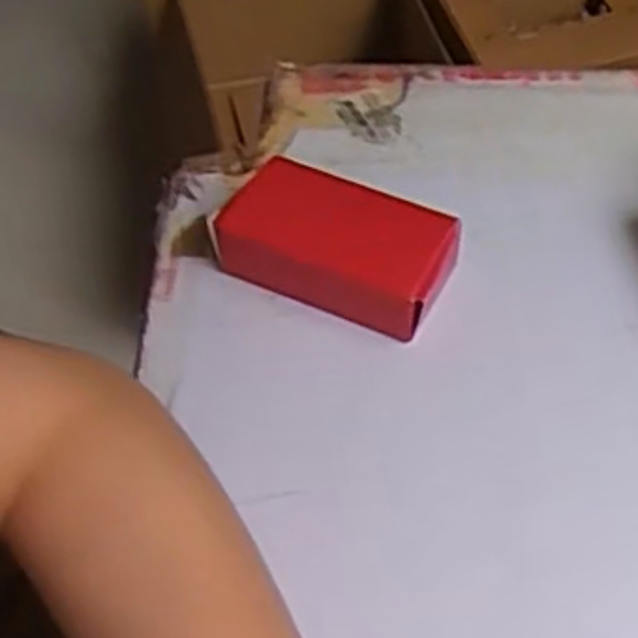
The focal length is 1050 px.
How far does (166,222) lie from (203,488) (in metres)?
0.18

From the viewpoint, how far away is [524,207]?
0.51m

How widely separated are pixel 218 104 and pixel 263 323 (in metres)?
1.11

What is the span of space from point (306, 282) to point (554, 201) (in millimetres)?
139

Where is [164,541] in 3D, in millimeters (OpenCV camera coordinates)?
(-48, 69, 330)

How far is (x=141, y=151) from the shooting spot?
1.72 m

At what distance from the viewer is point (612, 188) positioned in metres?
0.51

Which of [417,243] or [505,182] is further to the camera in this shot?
[505,182]

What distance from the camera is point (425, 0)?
148.5 centimetres

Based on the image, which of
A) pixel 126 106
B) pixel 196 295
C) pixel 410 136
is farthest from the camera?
pixel 126 106

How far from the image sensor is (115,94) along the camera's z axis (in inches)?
69.23

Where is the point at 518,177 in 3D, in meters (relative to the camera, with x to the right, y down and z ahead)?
(0.100, -0.071, 0.520)

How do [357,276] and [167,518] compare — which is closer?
[167,518]

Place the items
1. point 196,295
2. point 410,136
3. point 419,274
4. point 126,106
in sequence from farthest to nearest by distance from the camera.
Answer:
1. point 126,106
2. point 410,136
3. point 196,295
4. point 419,274

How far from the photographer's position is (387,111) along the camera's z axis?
552 mm

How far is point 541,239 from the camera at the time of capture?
0.49m

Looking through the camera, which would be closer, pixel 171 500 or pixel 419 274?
pixel 171 500

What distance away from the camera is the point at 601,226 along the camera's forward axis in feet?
1.63

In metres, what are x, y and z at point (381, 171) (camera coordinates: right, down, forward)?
(0.031, -0.073, 0.521)

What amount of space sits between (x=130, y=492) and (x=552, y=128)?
0.31 metres

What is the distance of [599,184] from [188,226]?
0.20 metres

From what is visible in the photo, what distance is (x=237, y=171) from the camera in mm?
523

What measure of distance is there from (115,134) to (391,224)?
4.622ft
